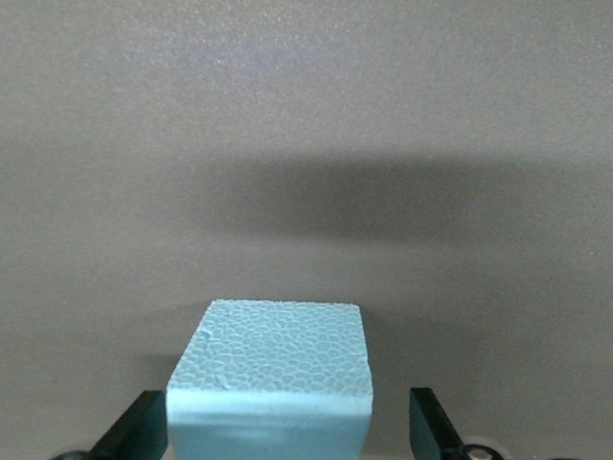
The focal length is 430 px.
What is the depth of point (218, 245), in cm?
16.1
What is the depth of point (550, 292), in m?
0.165
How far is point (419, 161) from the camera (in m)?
0.150
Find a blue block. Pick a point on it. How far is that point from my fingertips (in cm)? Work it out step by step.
Where the fingertips would meet: at (289, 417), depth ≈ 16.4 cm
Blue block: at (270, 388), depth ≈ 11.2 cm
Forward = object depth - fingertip depth = 11.2 - 16.4 = -5.2 cm
Right of the fingertips ≈ -0.2 cm
Down from the fingertips ≈ -2.8 cm
Straight-line distance = sqrt(forward^2 + right^2 + down^2) = sqrt((-5.2)^2 + (-0.2)^2 + (-2.8)^2) = 5.9 cm
